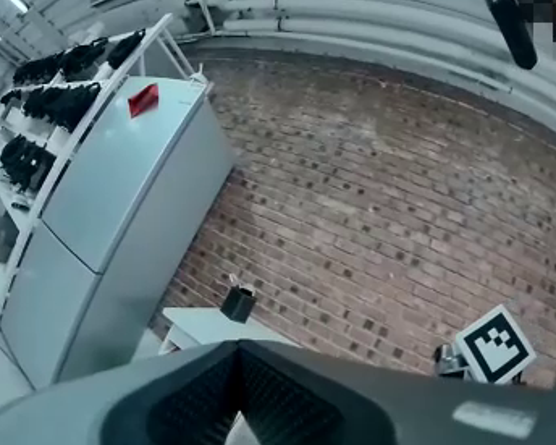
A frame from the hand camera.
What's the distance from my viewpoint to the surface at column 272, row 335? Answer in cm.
105.2
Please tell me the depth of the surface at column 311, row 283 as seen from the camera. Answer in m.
1.181
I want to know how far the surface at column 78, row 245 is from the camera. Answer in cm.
74.9
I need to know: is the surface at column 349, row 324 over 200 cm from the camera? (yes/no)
No
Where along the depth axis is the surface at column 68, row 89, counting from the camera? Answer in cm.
99.6
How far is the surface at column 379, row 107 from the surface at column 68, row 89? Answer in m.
1.881
